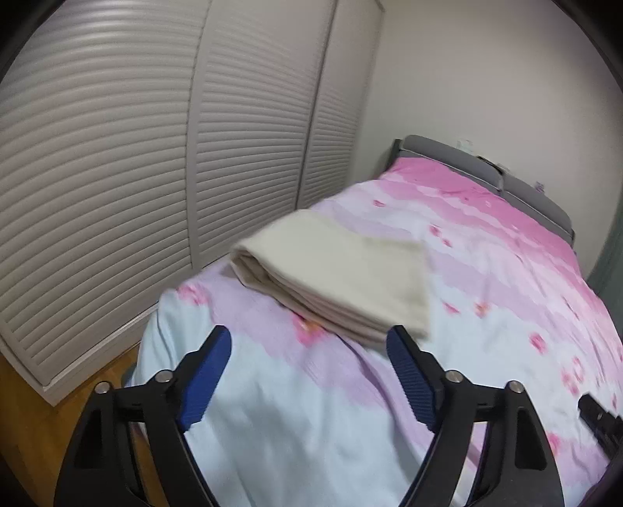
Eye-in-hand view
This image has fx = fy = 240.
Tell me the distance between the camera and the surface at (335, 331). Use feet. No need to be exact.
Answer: About 1 ft.
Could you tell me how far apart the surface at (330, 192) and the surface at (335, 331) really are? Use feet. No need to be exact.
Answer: About 6 ft.
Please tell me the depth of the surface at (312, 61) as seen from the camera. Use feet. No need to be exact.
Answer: About 3 ft.
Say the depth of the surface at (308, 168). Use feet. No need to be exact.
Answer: About 5 ft.
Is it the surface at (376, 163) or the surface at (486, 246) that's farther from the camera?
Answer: The surface at (376, 163).
